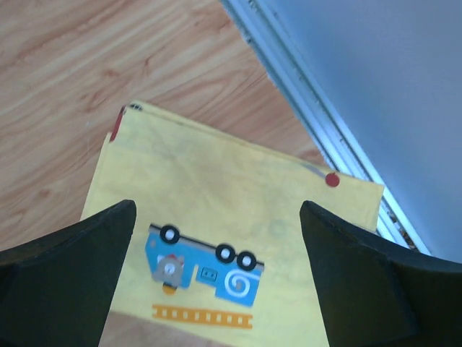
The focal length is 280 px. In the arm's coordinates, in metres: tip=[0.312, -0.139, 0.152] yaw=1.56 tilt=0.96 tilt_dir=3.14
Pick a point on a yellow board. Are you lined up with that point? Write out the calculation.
Yellow board: pixel (227, 189)
Spot straight below the gripper: (223, 203)
Offset right in the image ≈ 0.004 m
Offset up in the image ≈ 0.013 m
Image right, in the arm's axes = (cos(yaw), sin(yaw)) = (cos(1.56), sin(1.56)) = (0.011, 1.000)
Image up, in the arm's axes = (-sin(yaw), cos(yaw)) = (-1.000, 0.011)
Move = offset right * image right + offset up * image up = 0.004 * (0.011, 1.000) + 0.013 * (-1.000, 0.011) = (-0.013, 0.004) m
Goal = tip + move = (0.312, -0.139) + (-0.013, 0.004) = (0.299, -0.135) m
Distance to move = sqrt((-0.013)^2 + 0.004^2) = 0.014 m
Lined up (within 0.02 m)? 0.014 < 0.02, so yes
